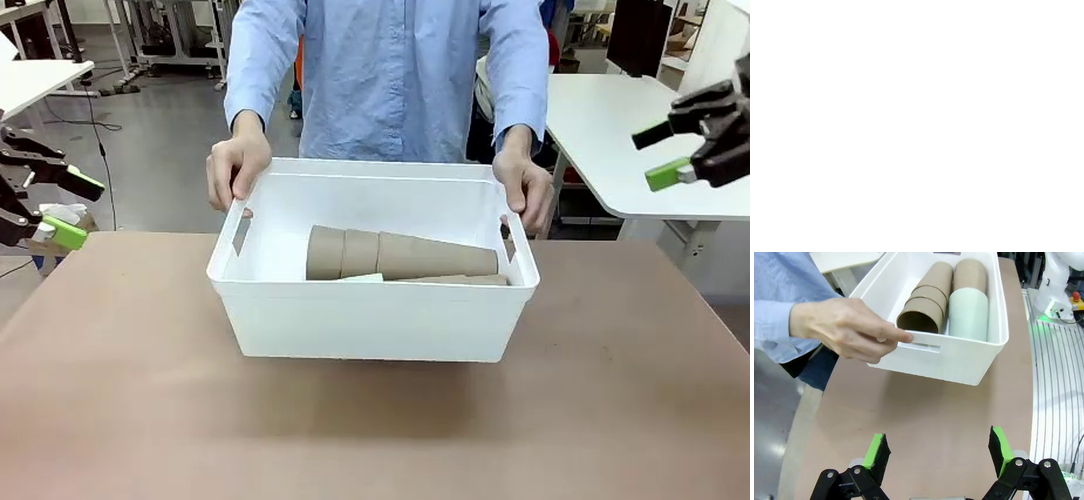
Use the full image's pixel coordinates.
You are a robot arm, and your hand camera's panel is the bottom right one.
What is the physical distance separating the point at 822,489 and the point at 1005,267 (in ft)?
3.111

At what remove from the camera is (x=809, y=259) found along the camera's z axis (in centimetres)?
44.6

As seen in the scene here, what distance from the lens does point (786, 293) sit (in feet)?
1.413

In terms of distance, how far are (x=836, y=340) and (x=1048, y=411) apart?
64.5cm

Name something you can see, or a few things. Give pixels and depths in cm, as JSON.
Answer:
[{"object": "mint green cup", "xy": [968, 316], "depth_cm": 31.4}]

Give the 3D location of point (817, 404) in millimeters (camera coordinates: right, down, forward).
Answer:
(-993, 246, 1626)

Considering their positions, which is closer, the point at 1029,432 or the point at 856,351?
the point at 856,351

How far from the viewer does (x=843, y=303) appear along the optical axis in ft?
0.693

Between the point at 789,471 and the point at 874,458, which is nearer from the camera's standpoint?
the point at 874,458

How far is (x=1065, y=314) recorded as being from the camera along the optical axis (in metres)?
0.649

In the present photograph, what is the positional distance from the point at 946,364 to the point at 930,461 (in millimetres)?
240

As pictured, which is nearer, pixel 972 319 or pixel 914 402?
pixel 972 319

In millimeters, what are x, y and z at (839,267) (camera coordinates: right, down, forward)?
(-532, -749, 1019)

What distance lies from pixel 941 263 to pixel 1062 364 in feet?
1.912

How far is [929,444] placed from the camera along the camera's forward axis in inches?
16.73

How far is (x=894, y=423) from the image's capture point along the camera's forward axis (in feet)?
1.519

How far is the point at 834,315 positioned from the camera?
20.4 centimetres

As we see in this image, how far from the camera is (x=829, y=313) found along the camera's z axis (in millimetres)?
208
